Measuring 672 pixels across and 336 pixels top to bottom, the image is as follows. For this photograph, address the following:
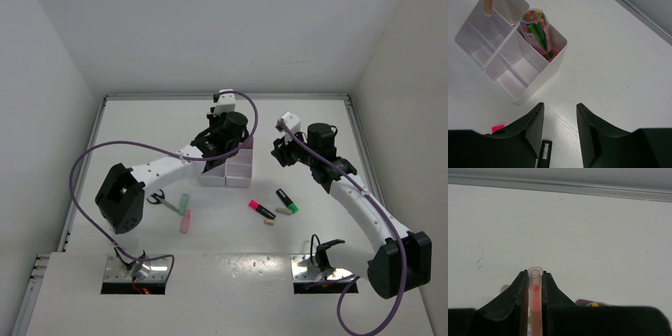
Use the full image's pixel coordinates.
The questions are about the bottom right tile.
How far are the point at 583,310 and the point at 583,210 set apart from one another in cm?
46.0

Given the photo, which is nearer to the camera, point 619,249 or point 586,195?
point 619,249

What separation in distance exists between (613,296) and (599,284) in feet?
0.117

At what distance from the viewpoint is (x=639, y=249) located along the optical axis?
0.429 m

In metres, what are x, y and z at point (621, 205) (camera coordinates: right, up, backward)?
(0.150, 0.113, -0.484)

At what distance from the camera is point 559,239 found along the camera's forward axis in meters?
0.438

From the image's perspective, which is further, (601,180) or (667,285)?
(601,180)

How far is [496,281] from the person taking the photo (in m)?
0.390

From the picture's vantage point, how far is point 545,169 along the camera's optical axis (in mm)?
524

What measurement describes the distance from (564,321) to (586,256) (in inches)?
15.17

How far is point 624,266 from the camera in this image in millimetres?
410

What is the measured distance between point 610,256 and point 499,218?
277 mm

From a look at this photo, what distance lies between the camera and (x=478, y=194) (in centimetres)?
49.8

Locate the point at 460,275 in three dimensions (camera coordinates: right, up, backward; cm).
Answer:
(-21.4, -5.0, -39.4)

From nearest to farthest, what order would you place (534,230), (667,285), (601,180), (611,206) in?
(667,285) → (534,230) → (611,206) → (601,180)

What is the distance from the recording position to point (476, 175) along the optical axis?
54.9 cm

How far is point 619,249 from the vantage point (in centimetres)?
42.7
